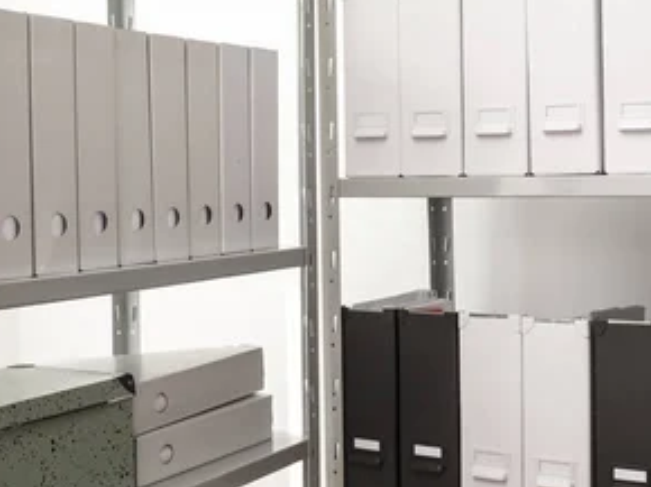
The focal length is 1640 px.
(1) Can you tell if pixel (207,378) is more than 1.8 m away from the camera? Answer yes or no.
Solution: yes
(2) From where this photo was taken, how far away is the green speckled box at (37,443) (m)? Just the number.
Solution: 1.98
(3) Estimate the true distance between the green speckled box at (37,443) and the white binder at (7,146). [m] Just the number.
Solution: 0.36
